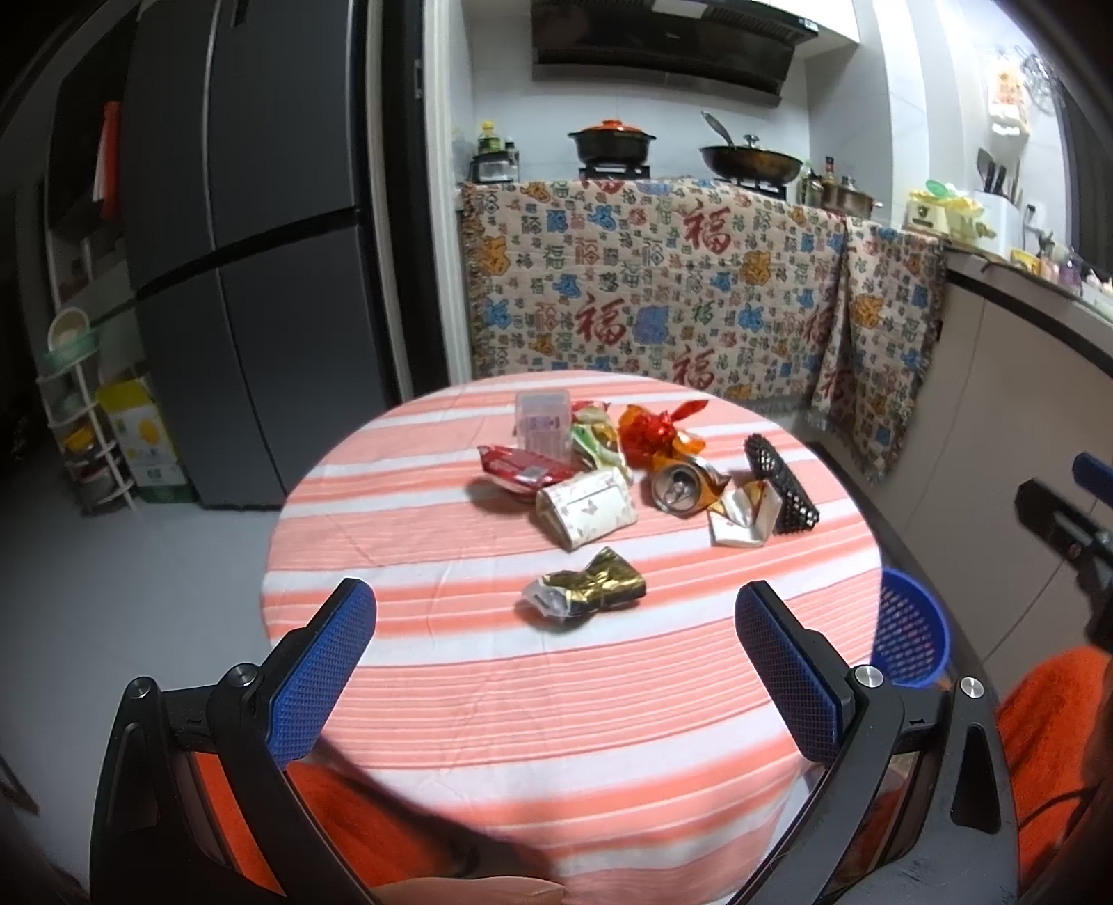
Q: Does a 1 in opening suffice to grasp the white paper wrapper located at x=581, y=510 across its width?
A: nope
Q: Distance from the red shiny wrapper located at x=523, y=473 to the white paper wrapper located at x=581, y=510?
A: approximately 2.6 in
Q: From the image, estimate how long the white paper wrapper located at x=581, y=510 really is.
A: approximately 3.5 in
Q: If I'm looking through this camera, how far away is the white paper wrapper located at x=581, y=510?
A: approximately 15.2 in
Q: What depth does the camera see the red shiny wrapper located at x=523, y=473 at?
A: approximately 16.0 in
